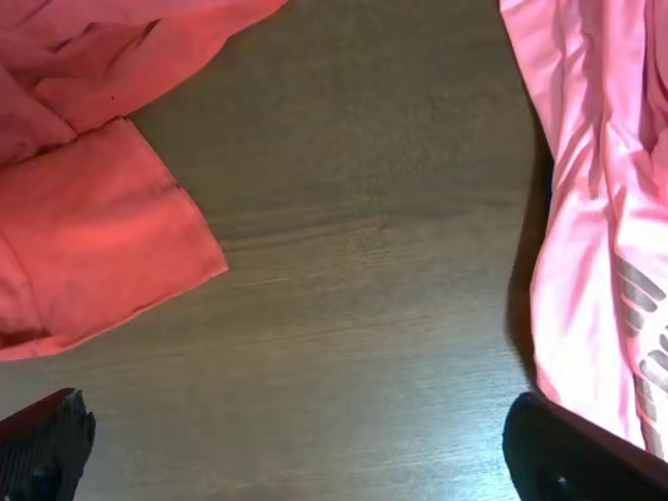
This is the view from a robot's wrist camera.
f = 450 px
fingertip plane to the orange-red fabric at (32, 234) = 0.247 m
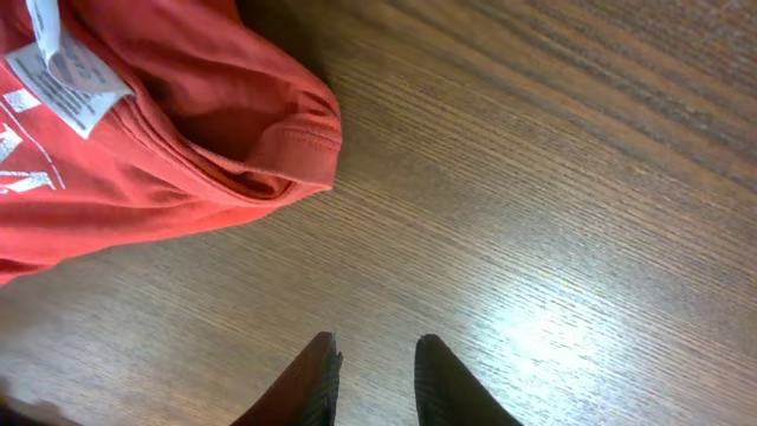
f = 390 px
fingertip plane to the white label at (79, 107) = 0.058 m
